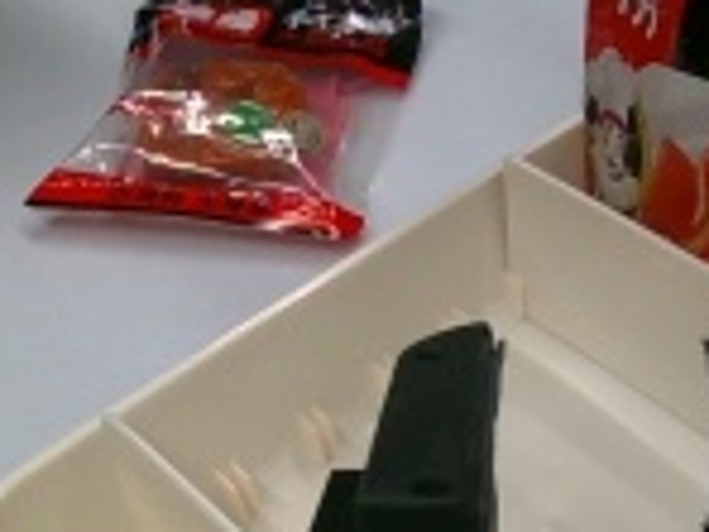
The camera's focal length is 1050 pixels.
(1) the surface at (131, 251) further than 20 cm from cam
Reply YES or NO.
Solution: YES
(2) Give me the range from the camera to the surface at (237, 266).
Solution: 34.3 cm
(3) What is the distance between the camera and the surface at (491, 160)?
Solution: 37.0 cm
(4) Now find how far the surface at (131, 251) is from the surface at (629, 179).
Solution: 16.8 cm
